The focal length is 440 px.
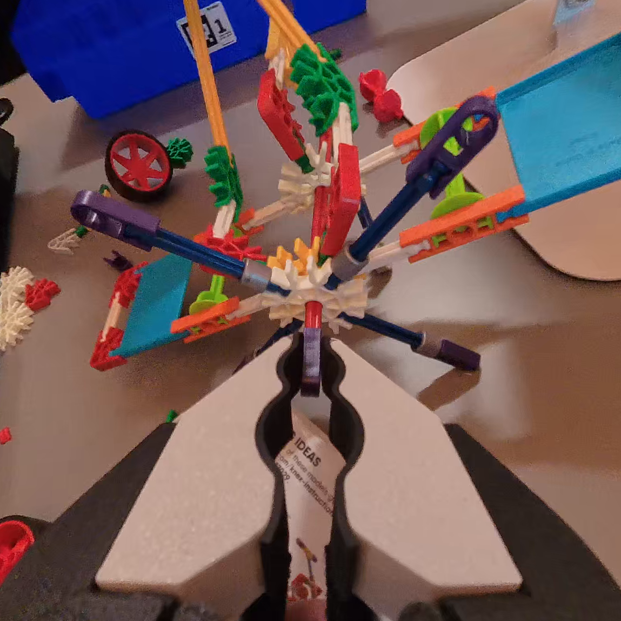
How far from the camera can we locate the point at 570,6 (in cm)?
30.0

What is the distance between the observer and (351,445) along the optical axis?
0.325 feet

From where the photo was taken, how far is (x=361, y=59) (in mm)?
367

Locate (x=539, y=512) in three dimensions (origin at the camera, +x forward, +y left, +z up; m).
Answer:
(0.070, -0.039, -0.035)

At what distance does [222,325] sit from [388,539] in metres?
0.140

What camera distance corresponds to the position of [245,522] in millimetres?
67

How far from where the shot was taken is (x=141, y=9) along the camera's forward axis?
14.85 inches

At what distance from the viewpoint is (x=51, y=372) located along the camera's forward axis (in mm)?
264

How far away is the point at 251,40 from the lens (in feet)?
1.360

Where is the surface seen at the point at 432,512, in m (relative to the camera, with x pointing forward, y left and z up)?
(0.069, -0.021, -0.035)

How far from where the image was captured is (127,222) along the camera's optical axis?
0.136 meters

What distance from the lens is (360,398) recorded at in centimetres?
10.0

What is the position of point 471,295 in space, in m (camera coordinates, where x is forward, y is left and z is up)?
(0.211, -0.077, 0.004)
